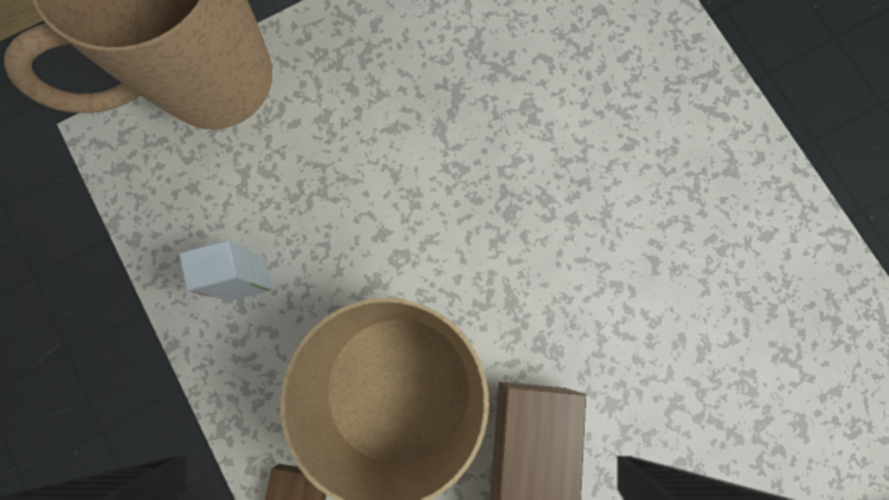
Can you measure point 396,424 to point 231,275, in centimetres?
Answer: 11.3
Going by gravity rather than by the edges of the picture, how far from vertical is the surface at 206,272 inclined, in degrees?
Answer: 90
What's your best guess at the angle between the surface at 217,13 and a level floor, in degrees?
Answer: 89
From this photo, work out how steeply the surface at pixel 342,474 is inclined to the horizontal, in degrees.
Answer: 87
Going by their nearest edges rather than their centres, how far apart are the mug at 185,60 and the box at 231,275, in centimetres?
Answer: 7.4
